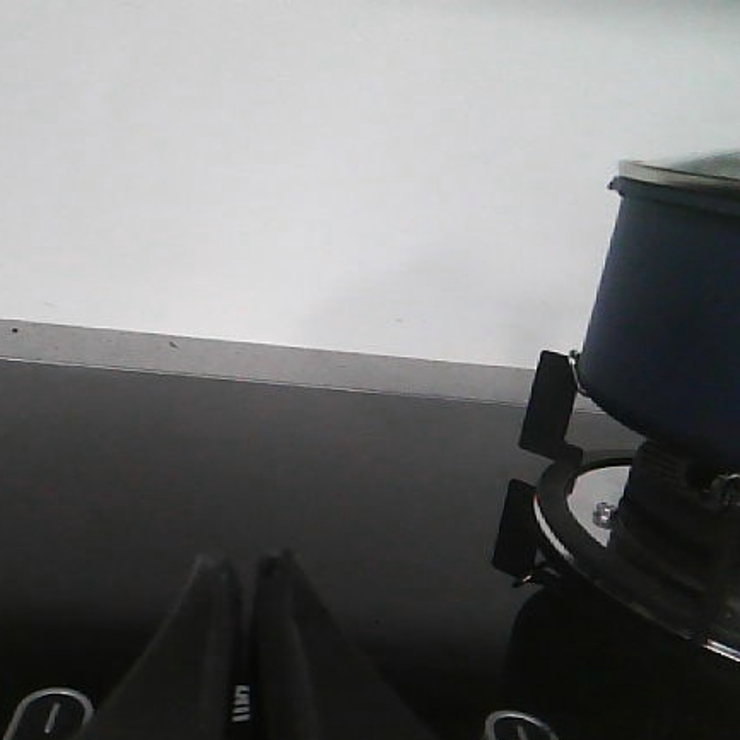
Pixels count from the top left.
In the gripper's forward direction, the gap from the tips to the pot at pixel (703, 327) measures 6.5 inches.
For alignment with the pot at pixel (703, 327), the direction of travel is right.
